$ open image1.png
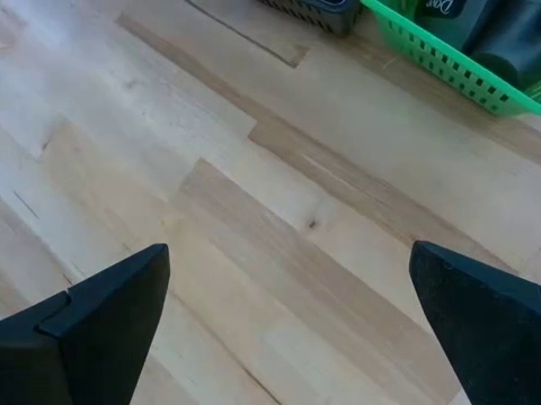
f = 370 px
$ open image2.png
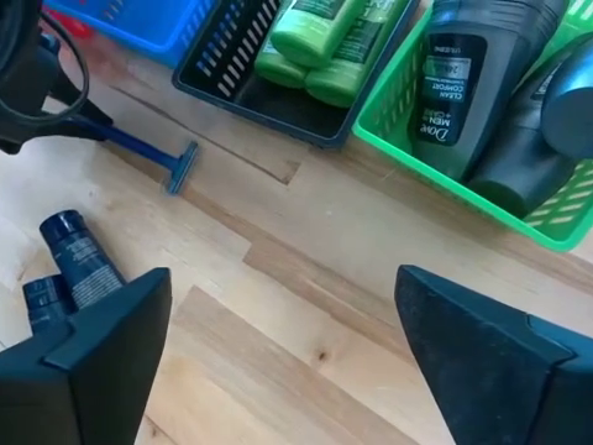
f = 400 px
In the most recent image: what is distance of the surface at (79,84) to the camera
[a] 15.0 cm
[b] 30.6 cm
[b]
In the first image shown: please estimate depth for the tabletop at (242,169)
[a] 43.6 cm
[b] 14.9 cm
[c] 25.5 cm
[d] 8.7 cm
[c]
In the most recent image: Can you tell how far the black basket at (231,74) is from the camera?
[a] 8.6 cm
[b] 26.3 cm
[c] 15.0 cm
[b]
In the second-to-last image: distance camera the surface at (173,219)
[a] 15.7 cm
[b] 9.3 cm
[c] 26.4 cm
[c]
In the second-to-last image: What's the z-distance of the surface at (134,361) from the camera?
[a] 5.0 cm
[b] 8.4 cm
[b]
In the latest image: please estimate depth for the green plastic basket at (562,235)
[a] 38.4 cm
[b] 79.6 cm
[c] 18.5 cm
[c]
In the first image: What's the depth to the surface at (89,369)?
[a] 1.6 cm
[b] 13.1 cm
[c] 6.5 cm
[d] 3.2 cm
[c]
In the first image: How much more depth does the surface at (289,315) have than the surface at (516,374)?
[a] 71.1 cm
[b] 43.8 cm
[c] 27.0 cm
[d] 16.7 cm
[d]
